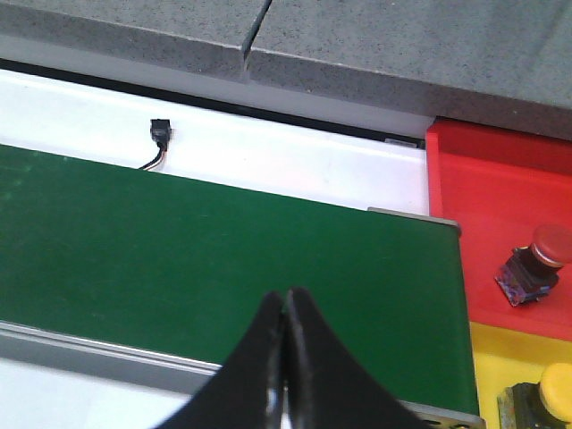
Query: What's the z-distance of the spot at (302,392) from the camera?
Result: 7.2 cm
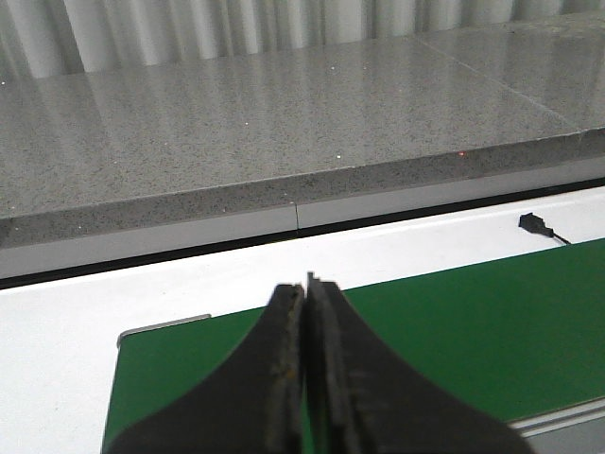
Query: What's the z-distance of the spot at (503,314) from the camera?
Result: 38.1 cm
